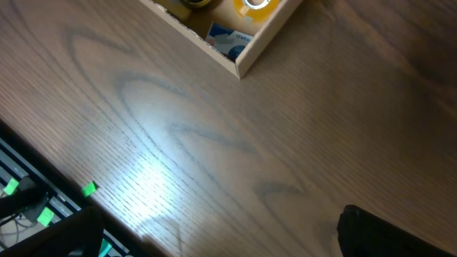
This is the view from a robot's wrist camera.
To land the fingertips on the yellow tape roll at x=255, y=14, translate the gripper 42 millimetres to the right, 81 millimetres up and 241 millimetres forward.
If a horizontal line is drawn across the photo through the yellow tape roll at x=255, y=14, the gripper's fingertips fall below it.
